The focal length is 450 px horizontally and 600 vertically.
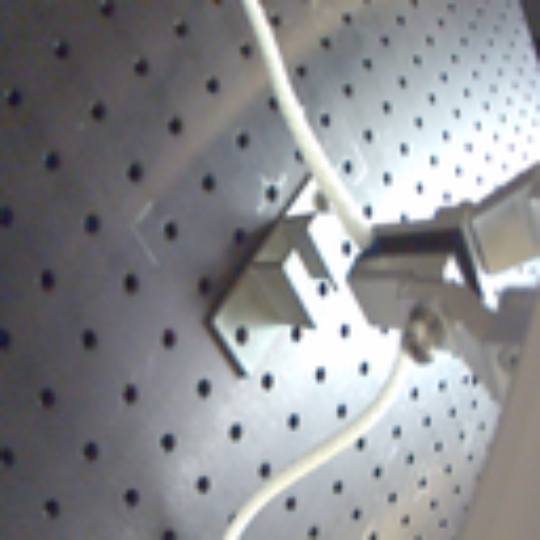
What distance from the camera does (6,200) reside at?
145 millimetres

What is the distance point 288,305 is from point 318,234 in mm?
28

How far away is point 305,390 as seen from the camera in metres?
0.232

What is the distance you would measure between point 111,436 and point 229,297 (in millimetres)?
70

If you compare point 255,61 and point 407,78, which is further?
point 407,78

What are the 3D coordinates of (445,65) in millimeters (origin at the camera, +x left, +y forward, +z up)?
(-133, 315, 122)

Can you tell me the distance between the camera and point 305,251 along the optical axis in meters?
0.207

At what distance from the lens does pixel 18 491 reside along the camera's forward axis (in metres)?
0.147

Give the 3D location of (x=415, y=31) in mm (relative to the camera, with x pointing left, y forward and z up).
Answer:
(-102, 292, 131)

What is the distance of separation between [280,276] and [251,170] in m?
0.044

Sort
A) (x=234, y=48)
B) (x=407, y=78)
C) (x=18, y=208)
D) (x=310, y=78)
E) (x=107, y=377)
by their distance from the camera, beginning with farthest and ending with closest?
(x=407, y=78), (x=310, y=78), (x=234, y=48), (x=107, y=377), (x=18, y=208)

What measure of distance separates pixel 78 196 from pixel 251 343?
3.66 inches

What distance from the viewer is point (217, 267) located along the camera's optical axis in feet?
0.655

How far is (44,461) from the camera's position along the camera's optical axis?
15.3 centimetres

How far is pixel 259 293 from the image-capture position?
20.9 centimetres

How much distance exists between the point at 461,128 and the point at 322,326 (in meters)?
0.188

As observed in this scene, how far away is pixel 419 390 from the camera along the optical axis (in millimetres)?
294

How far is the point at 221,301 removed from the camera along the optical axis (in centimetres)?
20.0

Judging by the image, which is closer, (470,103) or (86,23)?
(86,23)

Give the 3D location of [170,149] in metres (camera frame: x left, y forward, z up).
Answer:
(0.044, 0.185, 0.040)

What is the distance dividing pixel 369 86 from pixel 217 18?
10.6 cm

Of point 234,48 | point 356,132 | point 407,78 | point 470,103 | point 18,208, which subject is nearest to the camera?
point 18,208

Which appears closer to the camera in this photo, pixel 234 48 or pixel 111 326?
pixel 111 326
